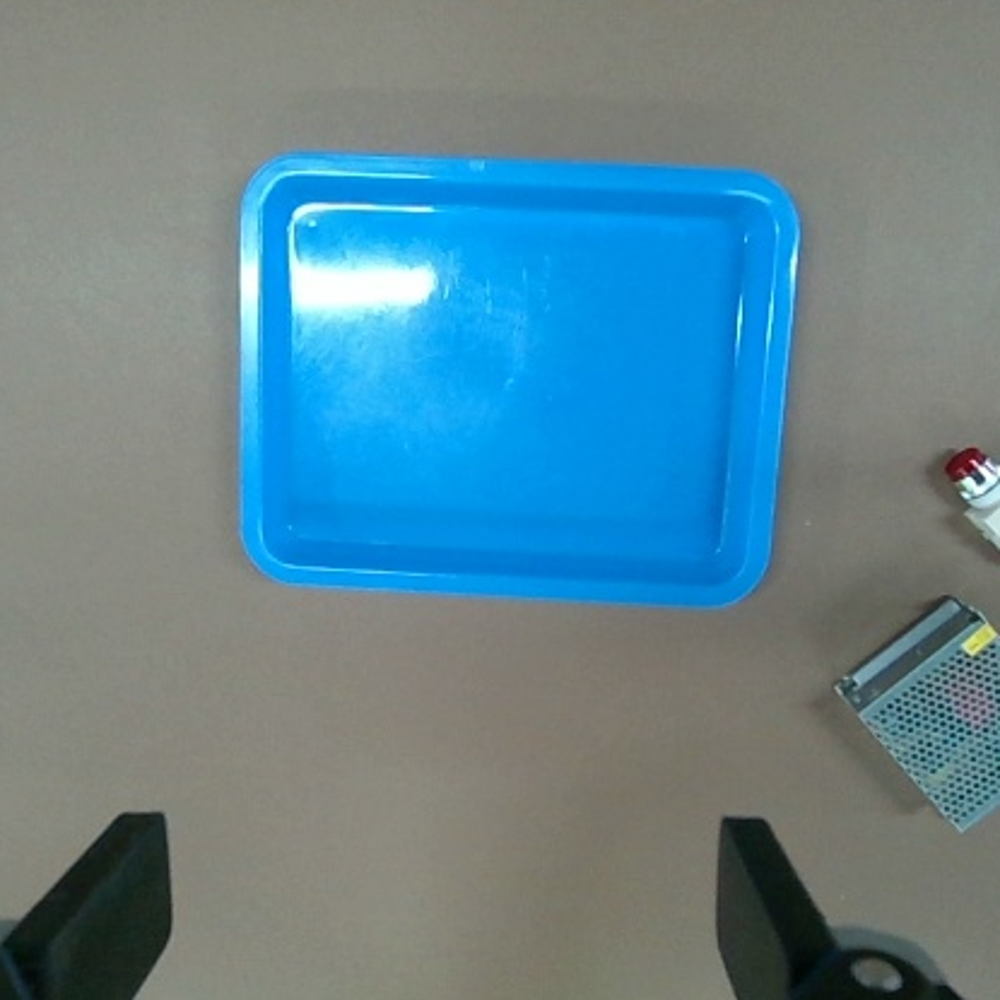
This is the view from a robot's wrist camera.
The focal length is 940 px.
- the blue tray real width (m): 0.336
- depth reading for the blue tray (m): 0.607
